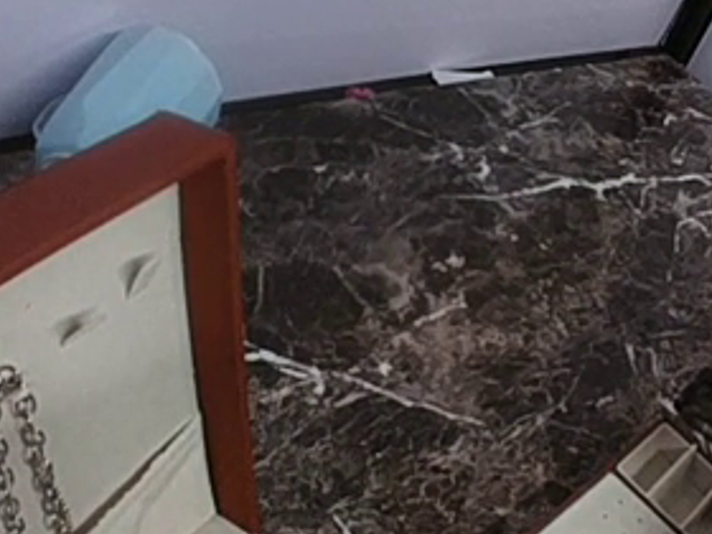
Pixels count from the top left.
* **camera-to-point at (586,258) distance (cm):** 59.8
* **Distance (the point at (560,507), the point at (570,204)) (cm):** 28.4
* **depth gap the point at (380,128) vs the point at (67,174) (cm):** 42.6
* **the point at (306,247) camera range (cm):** 53.2
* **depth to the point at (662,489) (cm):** 43.9
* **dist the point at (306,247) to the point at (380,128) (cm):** 14.8
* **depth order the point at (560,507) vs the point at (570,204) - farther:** point at (570,204)
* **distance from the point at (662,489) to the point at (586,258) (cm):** 20.4
